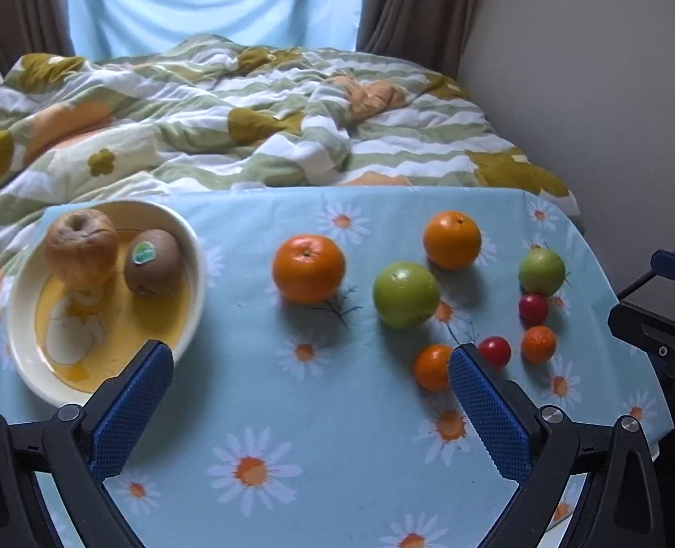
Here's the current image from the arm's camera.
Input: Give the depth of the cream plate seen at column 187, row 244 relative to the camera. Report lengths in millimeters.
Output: 248
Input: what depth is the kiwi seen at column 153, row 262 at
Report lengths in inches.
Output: 8.7
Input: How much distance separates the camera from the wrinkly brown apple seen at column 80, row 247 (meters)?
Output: 0.191
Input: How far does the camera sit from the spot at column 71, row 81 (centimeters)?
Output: 53.6
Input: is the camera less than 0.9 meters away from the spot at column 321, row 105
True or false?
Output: true
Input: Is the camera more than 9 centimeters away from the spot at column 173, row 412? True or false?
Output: true
